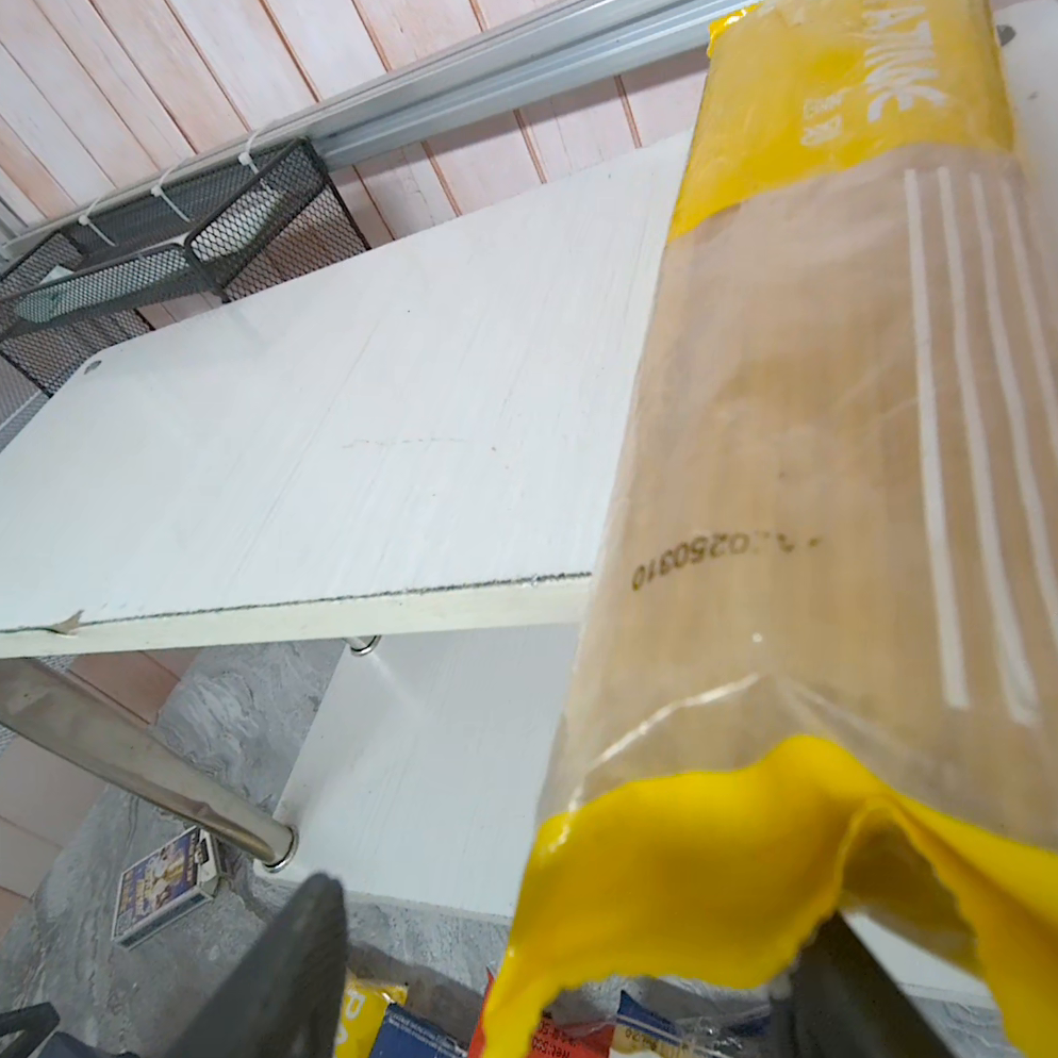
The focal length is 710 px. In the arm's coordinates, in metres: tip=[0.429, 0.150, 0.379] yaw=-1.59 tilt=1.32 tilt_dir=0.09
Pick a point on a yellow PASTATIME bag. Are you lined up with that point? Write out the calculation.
Yellow PASTATIME bag: at (872, 715)
Spot straight below the gripper: (541, 909)
Gap right in the picture ≈ 0.047 m
Gap up in the picture ≈ 0.006 m
Picture right, in the arm's axes = (cos(yaw), sin(yaw)) = (cos(-1.59), sin(-1.59)) = (-0.019, -1.000)
Picture up, in the arm's axes = (-sin(yaw), cos(yaw)) = (1.000, -0.019)
Move = gap right × picture right + gap up × picture up = 0.047 × (-0.019, -1.000) + 0.006 × (1.000, -0.019) = (0.005, -0.047) m
New position = tip + move = (0.429, 0.150) + (0.005, -0.047) = (0.434, 0.103) m
Distance to move = √(0.005² + (-0.047)²) = 0.047 m
Lined up (within 0.02 m)? 0.047 ≥ 0.02, so no
